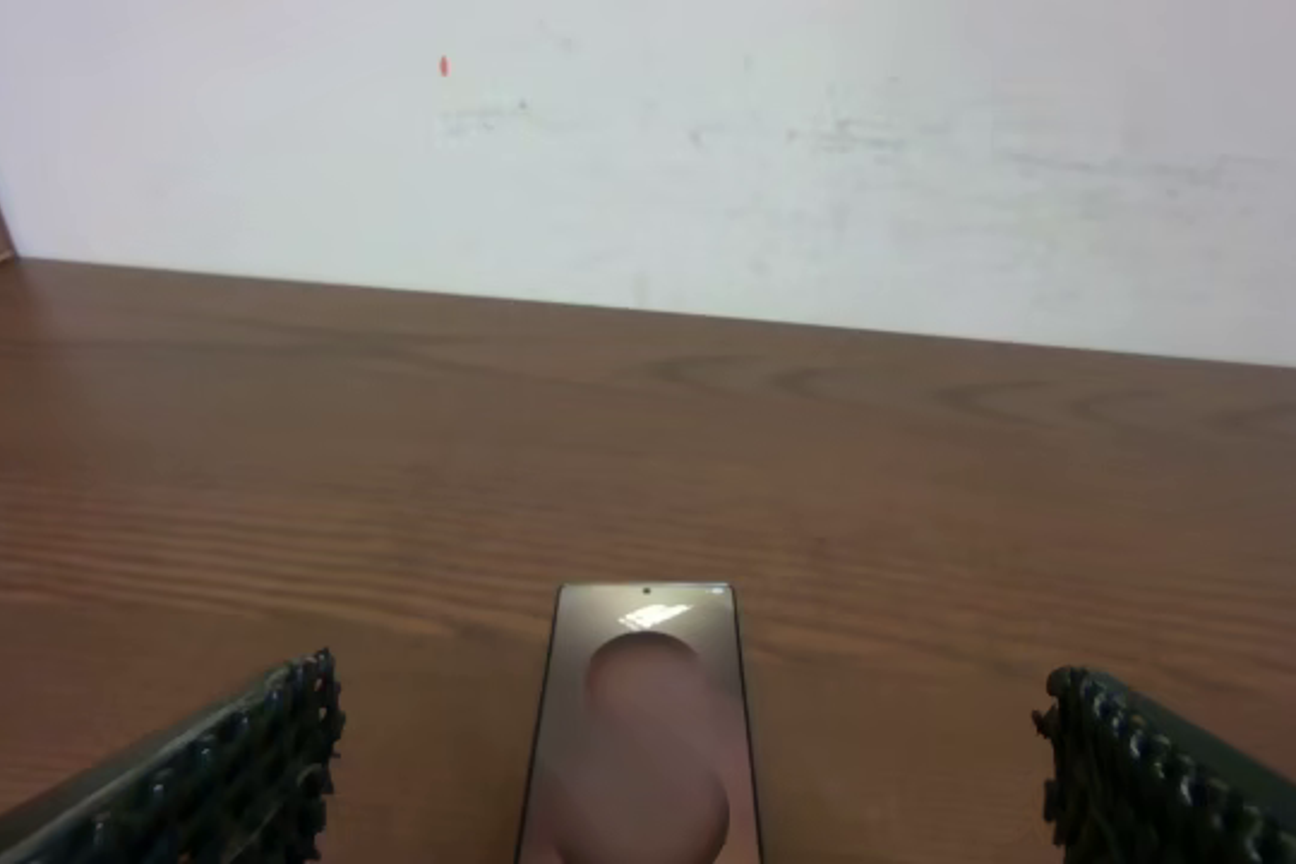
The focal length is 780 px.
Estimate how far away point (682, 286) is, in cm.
59.2
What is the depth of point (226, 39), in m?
0.511
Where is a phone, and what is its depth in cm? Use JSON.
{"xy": [639, 788], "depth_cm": 26.1}
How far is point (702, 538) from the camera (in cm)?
38.0
